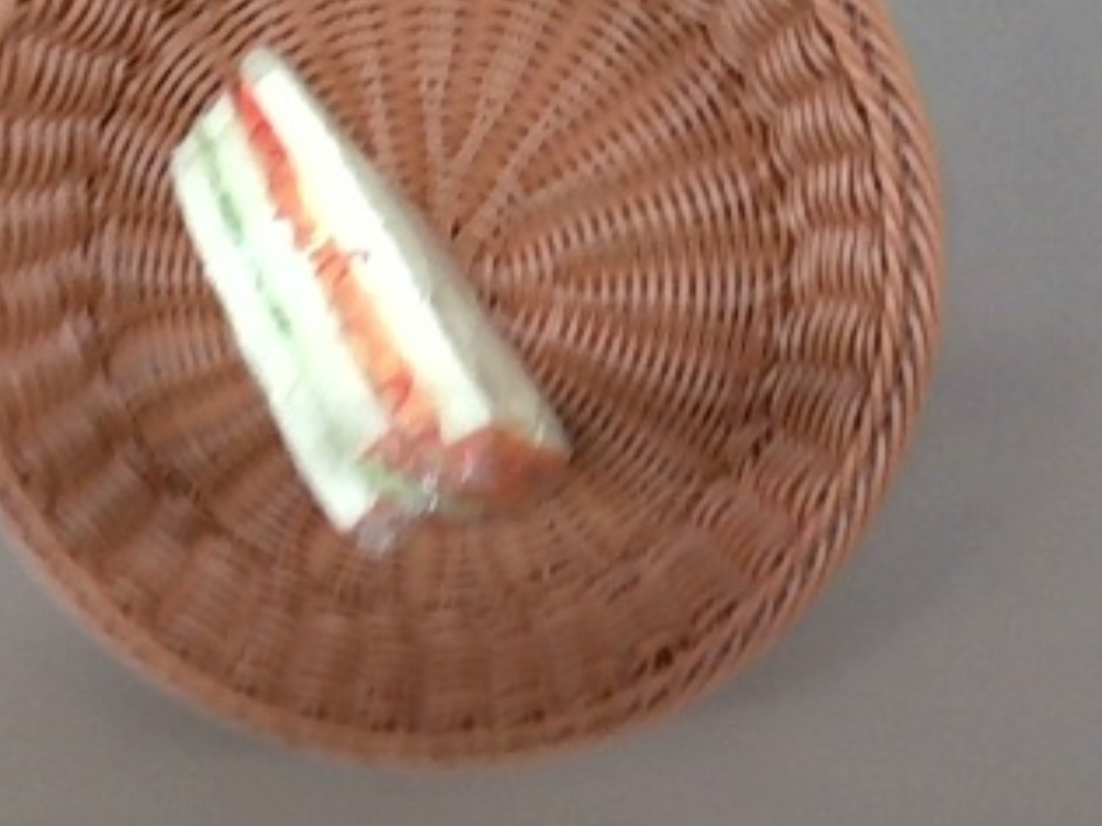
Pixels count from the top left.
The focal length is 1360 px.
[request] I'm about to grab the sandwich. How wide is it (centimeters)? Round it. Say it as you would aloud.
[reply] Six centimetres
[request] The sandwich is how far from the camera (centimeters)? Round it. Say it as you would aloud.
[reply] Thirty-four centimetres
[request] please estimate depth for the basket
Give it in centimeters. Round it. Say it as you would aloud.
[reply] Forty-three centimetres
